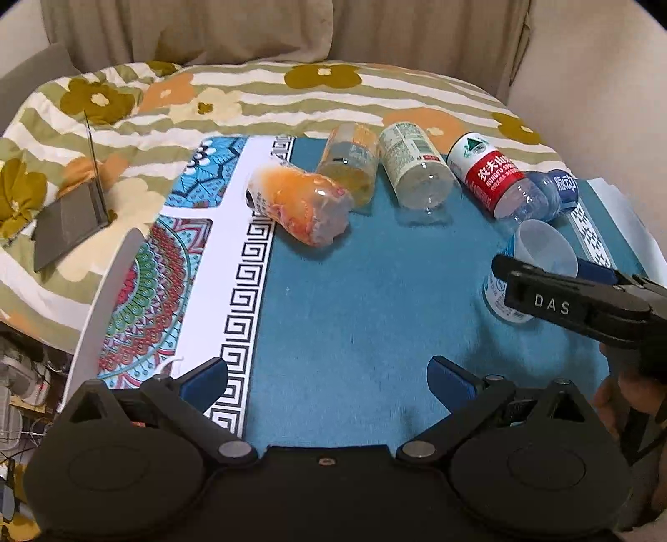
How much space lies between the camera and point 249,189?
0.837 ft

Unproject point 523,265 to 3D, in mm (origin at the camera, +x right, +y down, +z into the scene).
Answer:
(118, -14, 161)

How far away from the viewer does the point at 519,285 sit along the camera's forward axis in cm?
14.9

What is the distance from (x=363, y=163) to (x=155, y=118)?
857 millimetres

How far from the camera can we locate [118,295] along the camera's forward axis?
0.221m

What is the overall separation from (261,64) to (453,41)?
2.842ft

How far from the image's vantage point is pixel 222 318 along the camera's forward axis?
0.234m

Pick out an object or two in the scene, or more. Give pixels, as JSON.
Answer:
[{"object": "cup", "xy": [537, 259]}]

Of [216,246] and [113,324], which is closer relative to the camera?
[113,324]

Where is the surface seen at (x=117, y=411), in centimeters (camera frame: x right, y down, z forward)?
(-5.9, 3.5, 6.8)

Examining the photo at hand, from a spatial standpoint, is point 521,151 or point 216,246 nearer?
point 216,246

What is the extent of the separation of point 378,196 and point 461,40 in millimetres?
1343

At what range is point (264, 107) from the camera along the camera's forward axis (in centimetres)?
79.0

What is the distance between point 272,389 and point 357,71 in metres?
1.094

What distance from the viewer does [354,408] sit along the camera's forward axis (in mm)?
205

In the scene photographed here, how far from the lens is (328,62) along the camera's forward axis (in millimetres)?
958

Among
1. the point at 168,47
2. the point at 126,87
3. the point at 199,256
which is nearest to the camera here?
the point at 199,256

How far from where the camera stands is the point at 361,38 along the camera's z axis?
101.8 centimetres
